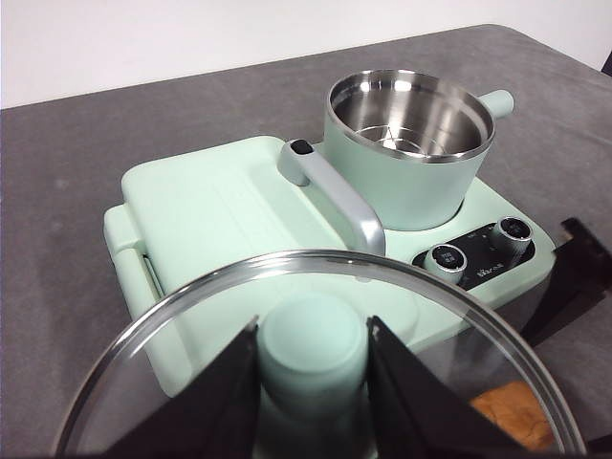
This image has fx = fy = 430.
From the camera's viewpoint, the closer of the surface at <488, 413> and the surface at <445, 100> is the surface at <488, 413>.
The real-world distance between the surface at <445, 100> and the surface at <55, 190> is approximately 44cm.
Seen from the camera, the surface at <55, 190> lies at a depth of 49cm.
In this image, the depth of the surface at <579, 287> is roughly 30cm.
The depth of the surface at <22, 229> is 45cm.
